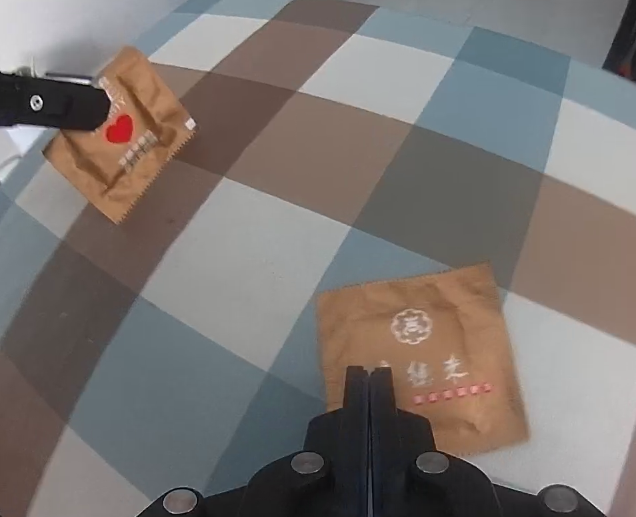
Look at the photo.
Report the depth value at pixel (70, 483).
12.2cm.
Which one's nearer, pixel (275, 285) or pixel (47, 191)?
Pixel (275, 285).
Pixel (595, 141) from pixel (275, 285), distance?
16.8cm.
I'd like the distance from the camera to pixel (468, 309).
13.3cm.
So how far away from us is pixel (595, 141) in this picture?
16.5cm.
